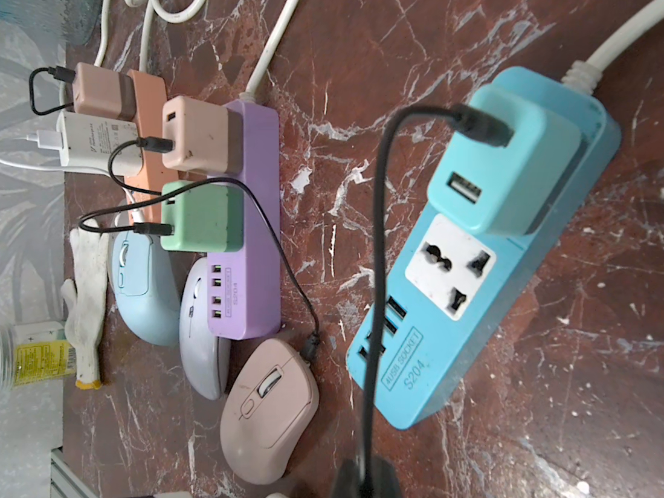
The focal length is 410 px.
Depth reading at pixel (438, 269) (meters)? 0.183 meters
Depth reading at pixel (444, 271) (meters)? 0.181 meters
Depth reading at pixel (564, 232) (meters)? 0.173 meters
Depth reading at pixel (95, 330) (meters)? 0.545 meters
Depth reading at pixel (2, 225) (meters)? 0.659 meters
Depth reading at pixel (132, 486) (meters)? 0.484 meters
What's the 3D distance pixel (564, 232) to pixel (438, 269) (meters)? 0.057 meters
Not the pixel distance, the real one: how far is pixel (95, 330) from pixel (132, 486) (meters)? 0.182 meters
